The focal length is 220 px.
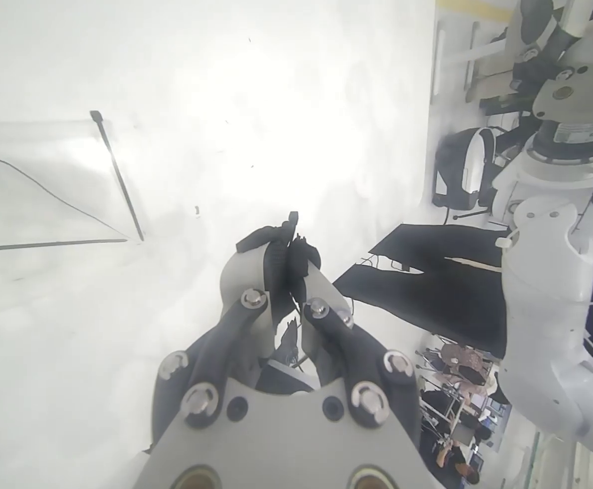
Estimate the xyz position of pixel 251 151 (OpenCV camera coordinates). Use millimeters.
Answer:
(-49, -101, 244)

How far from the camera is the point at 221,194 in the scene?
0.23 meters

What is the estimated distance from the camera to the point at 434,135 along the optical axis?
1.98 meters

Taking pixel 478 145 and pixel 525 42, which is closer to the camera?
pixel 525 42

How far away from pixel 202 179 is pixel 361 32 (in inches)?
11.77

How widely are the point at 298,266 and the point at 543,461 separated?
16.427 ft

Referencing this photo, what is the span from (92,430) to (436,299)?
29.30 inches

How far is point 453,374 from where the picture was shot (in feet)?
10.92

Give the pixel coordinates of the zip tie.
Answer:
[119, 182]

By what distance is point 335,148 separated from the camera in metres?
0.33

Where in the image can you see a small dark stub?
(294,219)

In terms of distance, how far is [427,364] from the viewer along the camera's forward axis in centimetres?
368.4

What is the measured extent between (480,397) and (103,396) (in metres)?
4.70

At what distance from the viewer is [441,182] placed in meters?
2.20

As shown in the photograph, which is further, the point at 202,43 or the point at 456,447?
the point at 456,447

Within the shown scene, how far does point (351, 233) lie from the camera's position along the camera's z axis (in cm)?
40.4

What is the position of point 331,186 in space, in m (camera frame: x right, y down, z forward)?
(0.052, -0.087, 0.340)

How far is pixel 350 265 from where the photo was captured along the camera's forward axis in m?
0.43

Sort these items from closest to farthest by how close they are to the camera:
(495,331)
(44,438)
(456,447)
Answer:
(44,438), (495,331), (456,447)
